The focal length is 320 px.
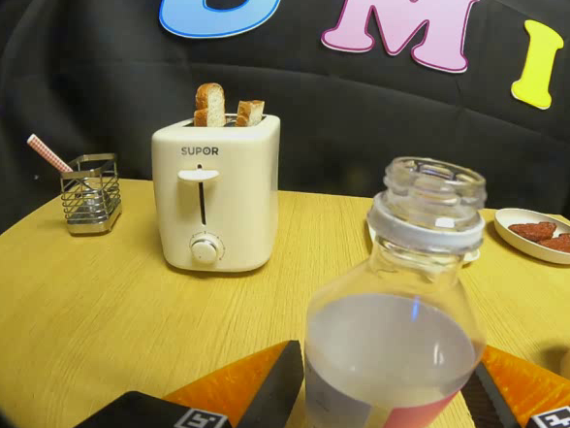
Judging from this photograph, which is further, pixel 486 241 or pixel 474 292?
pixel 486 241

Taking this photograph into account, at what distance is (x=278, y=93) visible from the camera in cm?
60.9

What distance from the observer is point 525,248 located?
38.1cm

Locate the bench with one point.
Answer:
(78,313)

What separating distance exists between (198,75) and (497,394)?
69.4 centimetres

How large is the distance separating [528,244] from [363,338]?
0.443 m

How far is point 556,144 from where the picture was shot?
2.184 ft

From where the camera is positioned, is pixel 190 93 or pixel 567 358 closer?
pixel 567 358

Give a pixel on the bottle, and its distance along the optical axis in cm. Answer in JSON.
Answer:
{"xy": [393, 332], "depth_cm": 8.5}

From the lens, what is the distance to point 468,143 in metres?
0.664

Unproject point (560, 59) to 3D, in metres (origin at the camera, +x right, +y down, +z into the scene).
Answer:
(0.738, -0.543, 0.547)

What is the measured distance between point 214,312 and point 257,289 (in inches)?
2.26

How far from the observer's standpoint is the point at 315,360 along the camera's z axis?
0.096 m

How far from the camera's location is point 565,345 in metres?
0.200

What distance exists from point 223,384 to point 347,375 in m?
0.054

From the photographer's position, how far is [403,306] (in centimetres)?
8.8

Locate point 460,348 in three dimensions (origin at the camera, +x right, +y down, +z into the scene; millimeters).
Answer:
(53, 51, 82)

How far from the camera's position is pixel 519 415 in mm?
58

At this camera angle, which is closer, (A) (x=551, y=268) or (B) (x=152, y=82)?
(A) (x=551, y=268)
